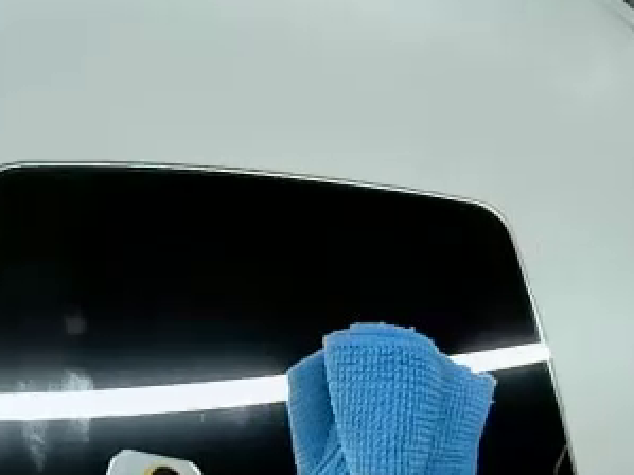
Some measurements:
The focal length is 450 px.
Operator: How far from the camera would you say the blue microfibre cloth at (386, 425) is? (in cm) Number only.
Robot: 10.9
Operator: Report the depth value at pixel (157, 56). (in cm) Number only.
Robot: 20.0
